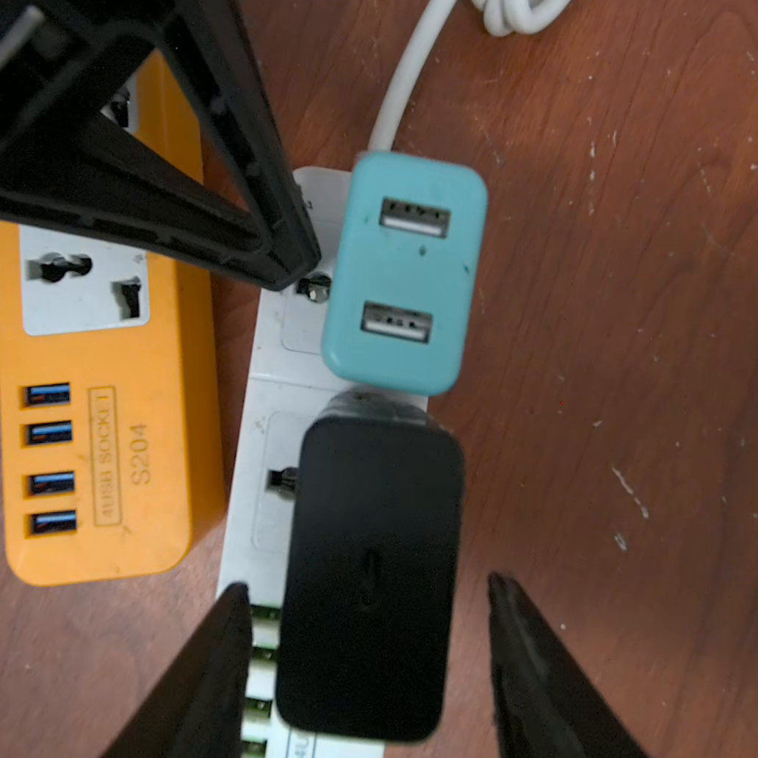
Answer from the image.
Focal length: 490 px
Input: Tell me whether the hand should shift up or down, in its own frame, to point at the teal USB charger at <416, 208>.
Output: Shift up.
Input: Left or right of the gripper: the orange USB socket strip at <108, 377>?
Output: Left, I think.
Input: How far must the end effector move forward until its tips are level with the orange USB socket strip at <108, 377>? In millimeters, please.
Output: Roughly 49 millimeters ahead of the tips.
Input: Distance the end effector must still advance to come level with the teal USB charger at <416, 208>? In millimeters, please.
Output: I'd say 30 millimeters.
